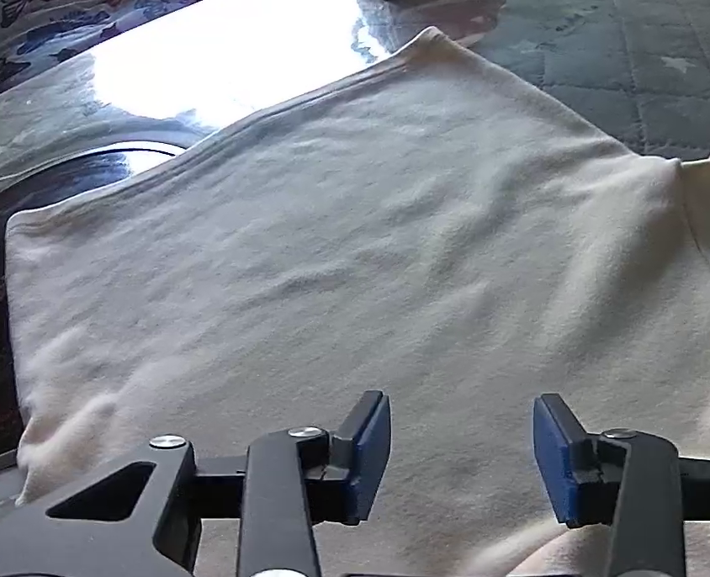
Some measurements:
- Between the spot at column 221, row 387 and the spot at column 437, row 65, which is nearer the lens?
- the spot at column 221, row 387
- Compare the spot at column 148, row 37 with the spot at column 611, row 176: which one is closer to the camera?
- the spot at column 611, row 176
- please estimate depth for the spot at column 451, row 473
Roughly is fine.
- 17 centimetres
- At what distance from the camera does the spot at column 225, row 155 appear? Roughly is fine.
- 33 centimetres
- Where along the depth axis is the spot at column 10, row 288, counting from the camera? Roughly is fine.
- 27 centimetres
